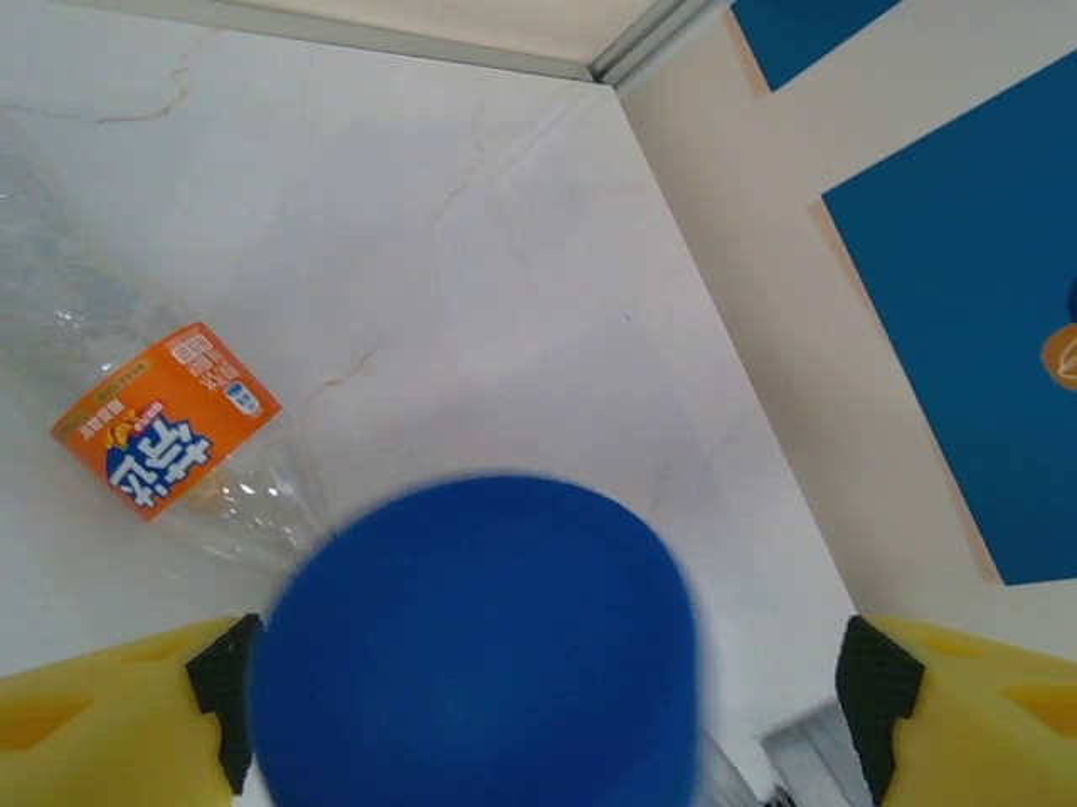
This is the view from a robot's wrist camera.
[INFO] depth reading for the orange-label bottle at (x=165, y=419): 10 inches
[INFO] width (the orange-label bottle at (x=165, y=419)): 3 inches
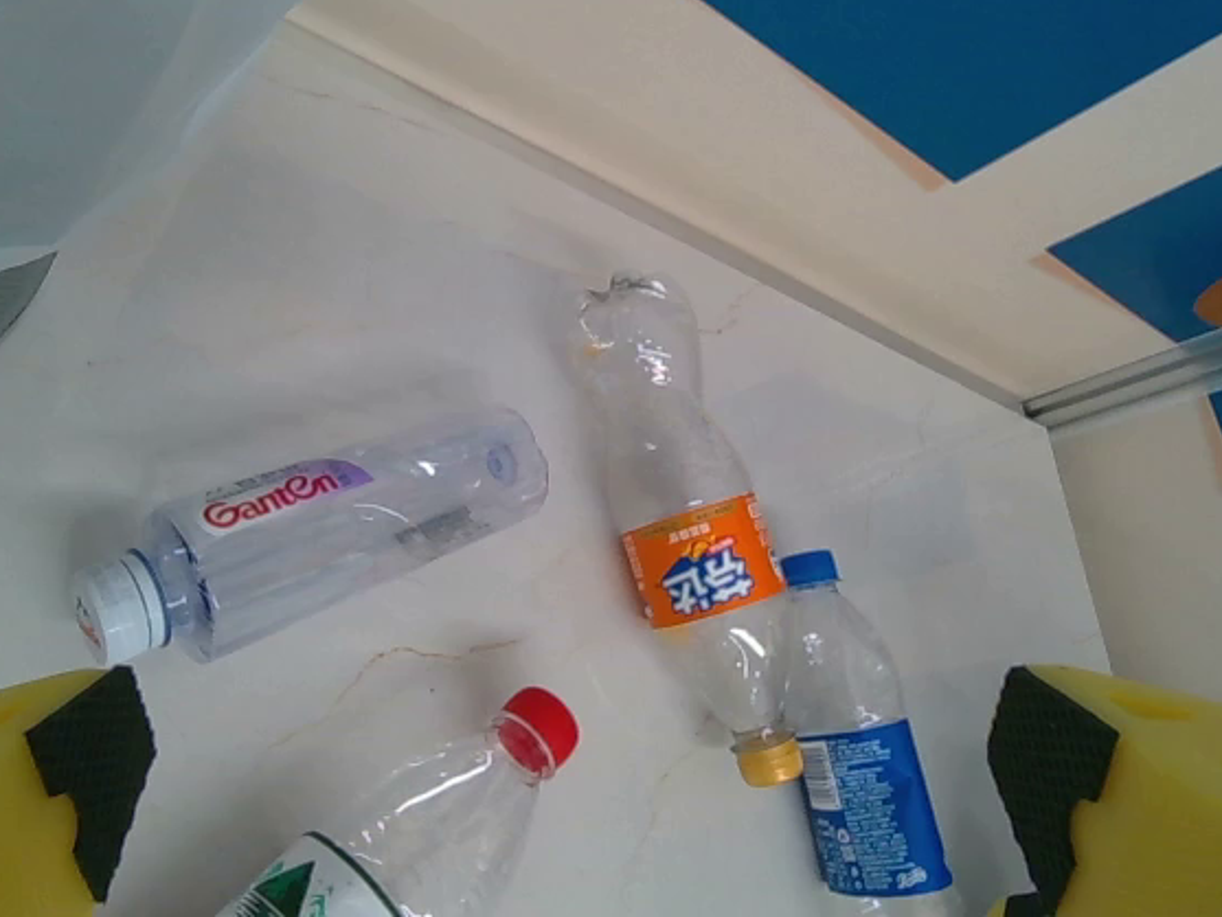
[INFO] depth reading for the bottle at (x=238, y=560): 11 inches
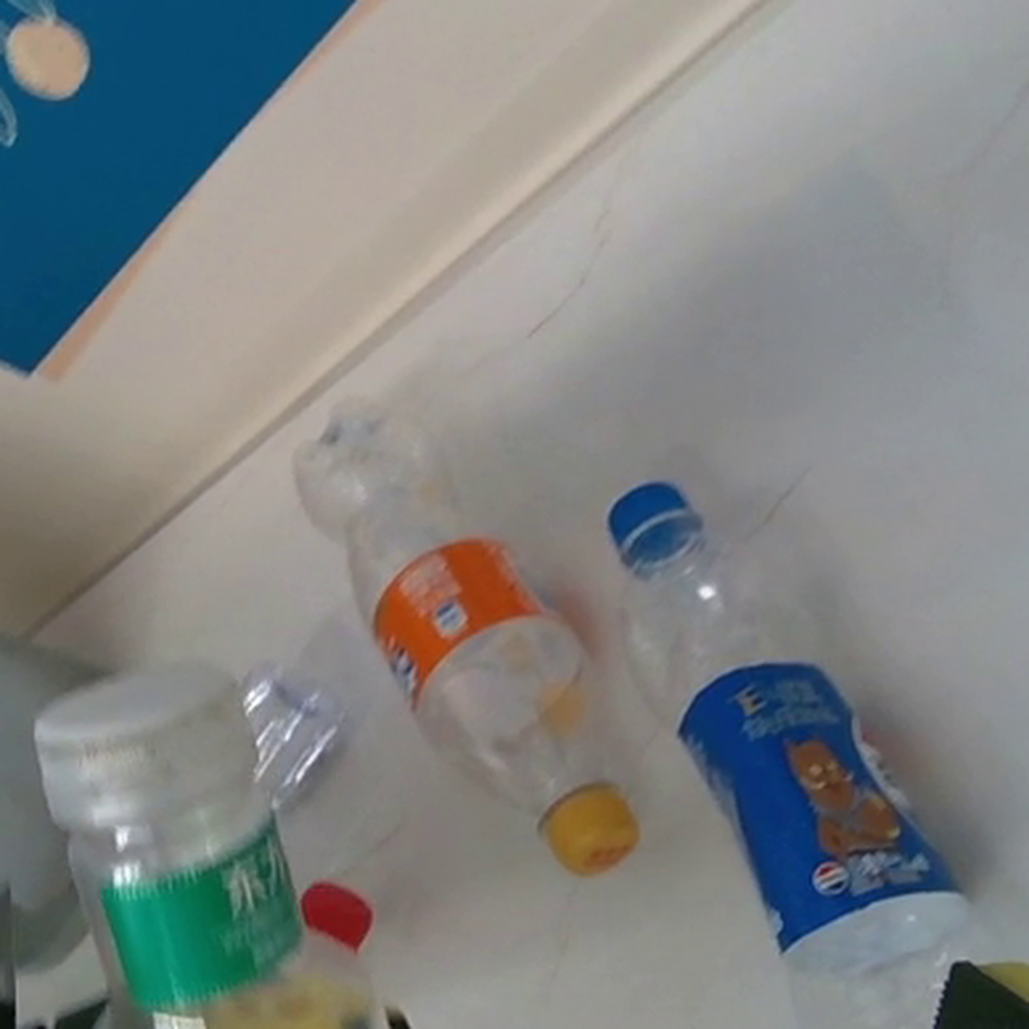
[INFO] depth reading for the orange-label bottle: 16 inches
